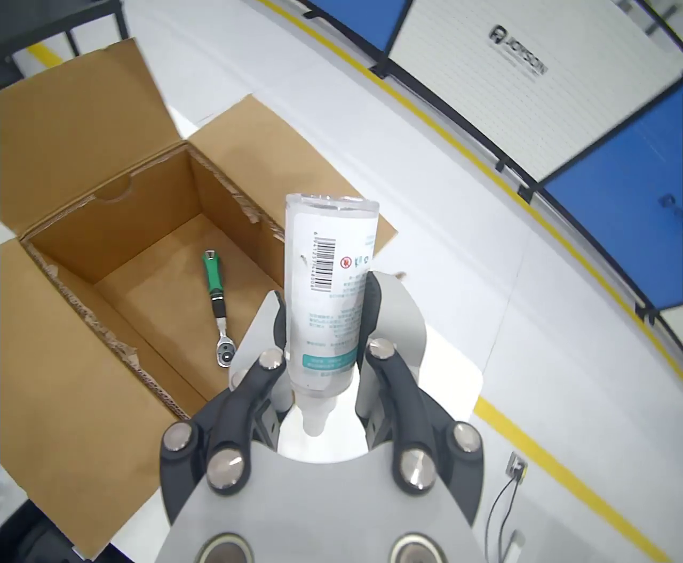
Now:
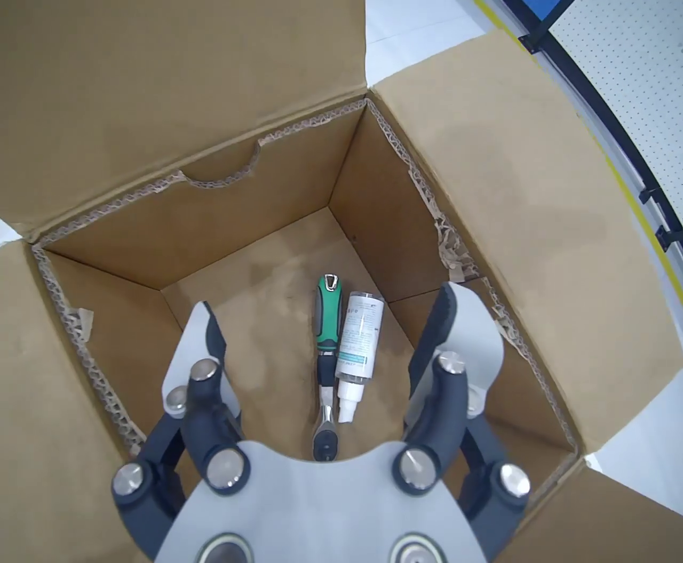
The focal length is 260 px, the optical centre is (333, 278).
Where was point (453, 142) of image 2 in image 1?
[233, 155]
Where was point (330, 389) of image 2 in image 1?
[223, 318]
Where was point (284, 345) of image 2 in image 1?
[188, 301]
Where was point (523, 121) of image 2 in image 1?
[268, 137]
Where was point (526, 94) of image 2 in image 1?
[268, 124]
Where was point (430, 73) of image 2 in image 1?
[216, 126]
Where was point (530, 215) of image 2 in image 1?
[279, 180]
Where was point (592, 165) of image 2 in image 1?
[308, 149]
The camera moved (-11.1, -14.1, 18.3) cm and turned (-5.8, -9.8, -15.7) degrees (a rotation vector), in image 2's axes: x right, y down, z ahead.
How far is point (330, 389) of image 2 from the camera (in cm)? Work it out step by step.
Match in image 1: (223, 318)
Lens distortion: small
With the camera's turn undone = (223, 318) rotated by (5.8, 9.8, 15.7) degrees = (270, 267)
Disparity in y = 267 − 389 = -122 px
Pixels from centre = 267 − 278 = -11 px
Depth = (focal length × move down − pixels from centre × move ahead) / disparity = (260 × (-14.1) − (-11) × 18.3) / (-122) = (-3666 − (-201.3)) / (-122) = -3464.7 / (-122) = 28.4 cm
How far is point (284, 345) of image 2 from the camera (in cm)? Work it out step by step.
Match in image 1: (188, 301)
Lens distortion: small
With the camera's turn undone = (188, 301) rotated by (5.8, 9.8, 15.7) degrees = (244, 243)
Disparity in y = 243 − 345 = -102 px
Pixels from centre = 243 − 278 = -35 px
Depth = (focal length × move down − pixels from centre × move ahead) / disparity = (260 × (-14.1) − (-35) × 18.3) / (-102) = (-3666 − (-640.5)) / (-102) = -3025.5 / (-102) = 29.7 cm
